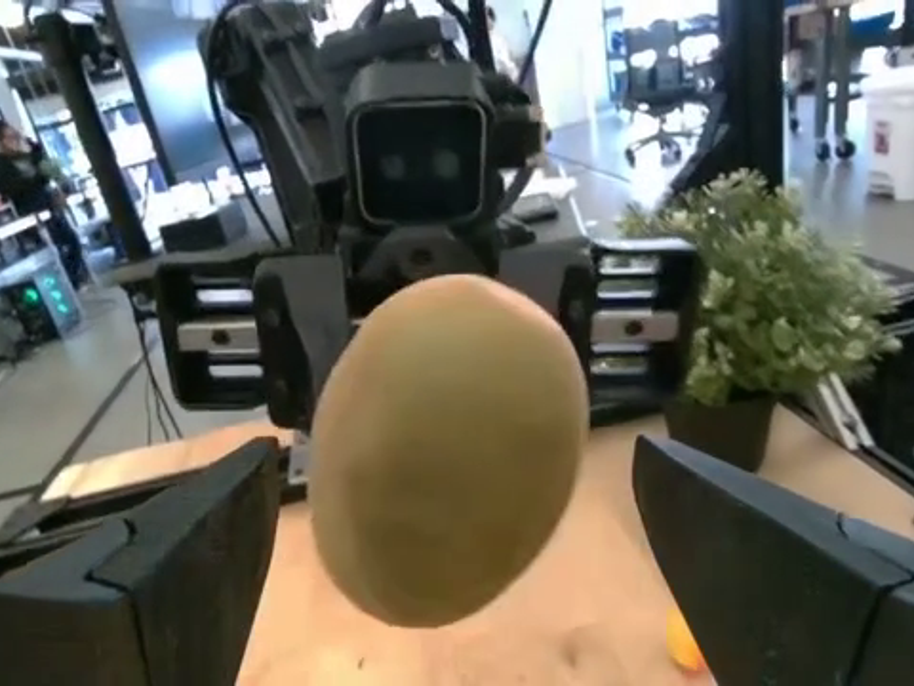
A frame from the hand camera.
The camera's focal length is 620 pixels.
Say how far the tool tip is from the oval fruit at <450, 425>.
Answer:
0.9 cm.
